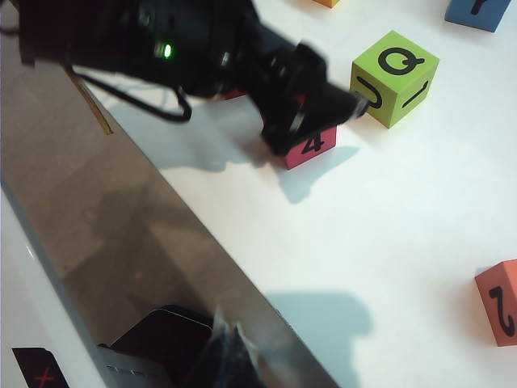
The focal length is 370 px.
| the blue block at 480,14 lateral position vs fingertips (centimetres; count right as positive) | 21.6 |
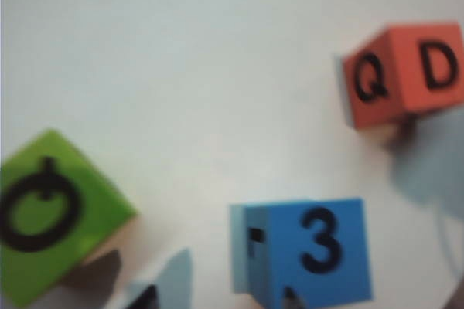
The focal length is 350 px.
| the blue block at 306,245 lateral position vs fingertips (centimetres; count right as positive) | 3.3 |
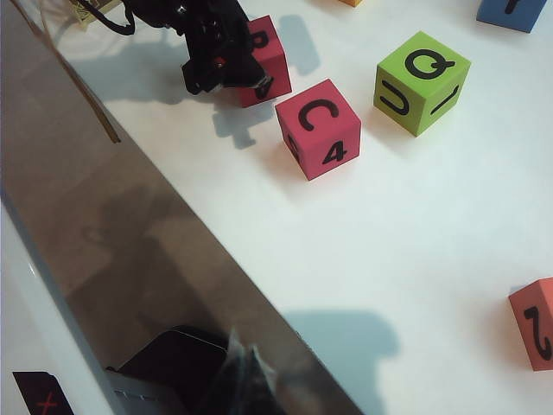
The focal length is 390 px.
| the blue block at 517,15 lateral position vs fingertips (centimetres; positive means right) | 21.8 |
